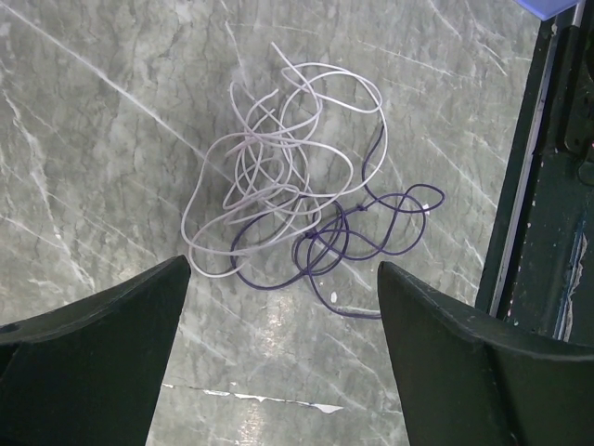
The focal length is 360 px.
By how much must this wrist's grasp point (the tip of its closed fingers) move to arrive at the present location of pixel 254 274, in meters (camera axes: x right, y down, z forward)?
(-0.024, 0.018, 0.115)

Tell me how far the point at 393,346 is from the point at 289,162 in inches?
6.81

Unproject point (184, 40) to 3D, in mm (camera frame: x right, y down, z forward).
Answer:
(-76, -126, 246)

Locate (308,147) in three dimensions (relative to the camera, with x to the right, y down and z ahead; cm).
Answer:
(1.0, -5.8, 27.3)

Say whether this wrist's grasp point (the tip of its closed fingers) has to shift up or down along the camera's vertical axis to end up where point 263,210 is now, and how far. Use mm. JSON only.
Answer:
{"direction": "up", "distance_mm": 28}

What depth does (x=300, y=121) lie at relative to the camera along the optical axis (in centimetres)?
27.1

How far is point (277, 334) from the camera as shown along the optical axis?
27.1cm

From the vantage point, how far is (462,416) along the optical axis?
74 mm

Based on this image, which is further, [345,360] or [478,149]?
[478,149]

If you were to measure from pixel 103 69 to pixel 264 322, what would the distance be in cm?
20.4

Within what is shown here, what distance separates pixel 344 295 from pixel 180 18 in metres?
0.231

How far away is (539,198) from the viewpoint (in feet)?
1.098

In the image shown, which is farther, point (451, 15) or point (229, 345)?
point (451, 15)

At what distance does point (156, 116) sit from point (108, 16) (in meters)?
0.069

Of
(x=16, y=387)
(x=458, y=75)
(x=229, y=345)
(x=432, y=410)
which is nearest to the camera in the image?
(x=16, y=387)

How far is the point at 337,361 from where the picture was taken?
285 millimetres

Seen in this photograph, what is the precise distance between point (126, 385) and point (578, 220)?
0.409m

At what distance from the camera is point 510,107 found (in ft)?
1.064

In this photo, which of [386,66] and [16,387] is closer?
[16,387]

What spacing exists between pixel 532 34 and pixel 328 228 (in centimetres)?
26.5

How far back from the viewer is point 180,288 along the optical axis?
0.141 meters

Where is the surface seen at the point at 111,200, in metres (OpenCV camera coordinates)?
(-0.121, -0.016, 0.237)

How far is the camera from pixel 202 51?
25.0 cm

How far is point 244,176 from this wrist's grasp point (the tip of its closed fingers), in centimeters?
12.7

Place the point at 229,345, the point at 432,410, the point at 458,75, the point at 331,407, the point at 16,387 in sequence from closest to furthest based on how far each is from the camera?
the point at 16,387 < the point at 432,410 < the point at 229,345 < the point at 331,407 < the point at 458,75

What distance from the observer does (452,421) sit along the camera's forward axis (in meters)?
0.079

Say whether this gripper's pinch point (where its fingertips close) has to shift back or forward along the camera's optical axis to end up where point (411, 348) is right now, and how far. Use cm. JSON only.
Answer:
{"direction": "back", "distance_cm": 4.4}
